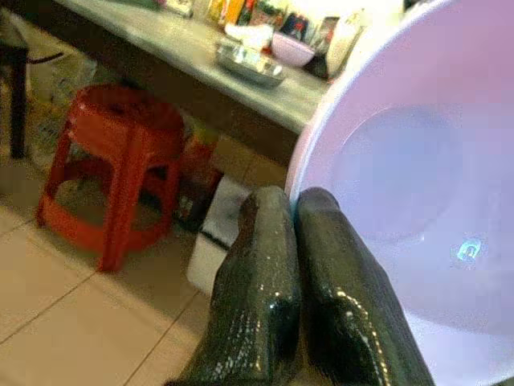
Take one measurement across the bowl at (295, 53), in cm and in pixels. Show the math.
True size ≈ 12.4 cm
Endpoints: (272, 42), (309, 60)
Size in the image = √((309 − 272)² + (60 − 42)²) = 41 px
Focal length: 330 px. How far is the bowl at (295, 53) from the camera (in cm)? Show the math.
Depth = focal length × true size ÷ size in the image = 330 × 12.4 ÷ 41 = 99.8 cm
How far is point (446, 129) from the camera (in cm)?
13.3
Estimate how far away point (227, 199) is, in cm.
109.8
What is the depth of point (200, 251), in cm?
101.1
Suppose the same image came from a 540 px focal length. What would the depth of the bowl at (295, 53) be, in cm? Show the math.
Depth = focal length × true size ÷ size in the image = 540 × 12.4 ÷ 41 = 163.3 cm
